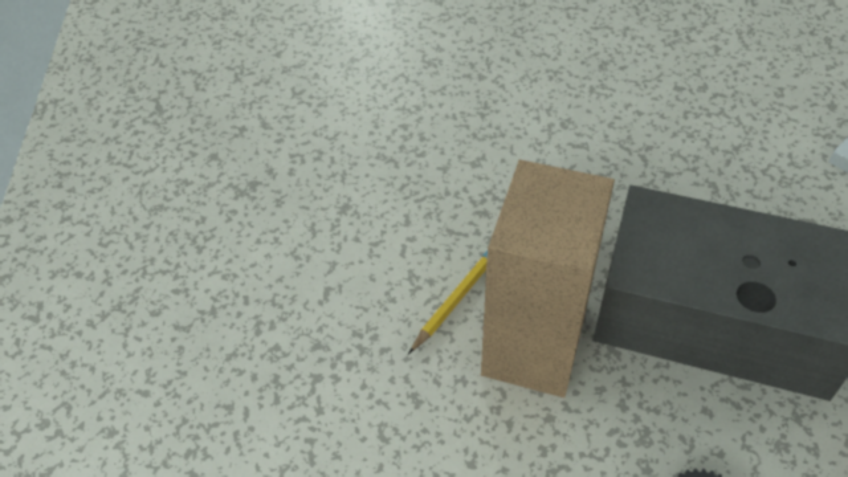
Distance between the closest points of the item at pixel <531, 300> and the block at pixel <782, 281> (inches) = 0.3 in
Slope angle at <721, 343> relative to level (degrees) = 90 degrees
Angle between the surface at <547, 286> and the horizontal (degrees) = 90 degrees
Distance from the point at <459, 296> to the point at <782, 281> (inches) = 7.9 in
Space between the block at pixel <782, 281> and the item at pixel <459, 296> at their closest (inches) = 3.0 in
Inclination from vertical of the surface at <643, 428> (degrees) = 90 degrees
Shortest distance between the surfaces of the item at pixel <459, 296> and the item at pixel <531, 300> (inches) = 0.8 in
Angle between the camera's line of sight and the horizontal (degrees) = 50 degrees
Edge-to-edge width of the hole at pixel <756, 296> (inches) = 0.9 in
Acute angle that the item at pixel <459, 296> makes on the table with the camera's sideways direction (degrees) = 55 degrees
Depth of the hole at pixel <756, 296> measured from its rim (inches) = 0.5 in
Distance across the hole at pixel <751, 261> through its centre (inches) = 0.4 in
